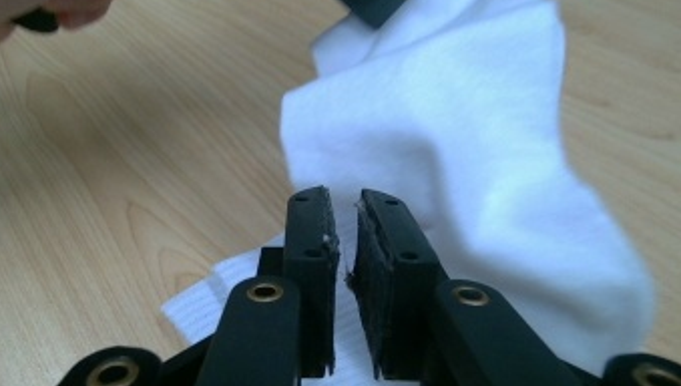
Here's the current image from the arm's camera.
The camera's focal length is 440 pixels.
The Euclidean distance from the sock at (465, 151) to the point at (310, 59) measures 153 mm.
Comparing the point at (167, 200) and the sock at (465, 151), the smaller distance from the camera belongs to the sock at (465, 151).
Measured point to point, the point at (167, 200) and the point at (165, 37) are 134 mm apart.
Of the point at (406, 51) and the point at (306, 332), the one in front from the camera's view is the point at (306, 332).
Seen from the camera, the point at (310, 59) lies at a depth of 261 mm.
